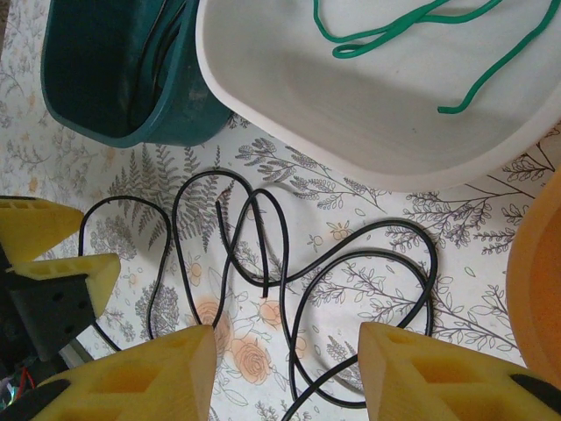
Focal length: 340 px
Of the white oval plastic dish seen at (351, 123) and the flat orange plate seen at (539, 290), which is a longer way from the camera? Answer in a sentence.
The white oval plastic dish is deeper.

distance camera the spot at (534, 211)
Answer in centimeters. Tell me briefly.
Roughly 9.5 cm.

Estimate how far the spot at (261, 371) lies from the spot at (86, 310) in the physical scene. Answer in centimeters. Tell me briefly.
Just about 11.6 cm.

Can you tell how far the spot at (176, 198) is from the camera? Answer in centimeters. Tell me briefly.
26.9 cm or so.

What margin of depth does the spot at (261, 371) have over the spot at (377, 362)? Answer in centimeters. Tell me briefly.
By about 14.6 cm.

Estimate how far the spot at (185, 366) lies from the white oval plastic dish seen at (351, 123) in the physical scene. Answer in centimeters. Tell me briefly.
Straight line: 15.6 cm.

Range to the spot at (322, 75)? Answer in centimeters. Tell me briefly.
Approximately 20.1 cm.

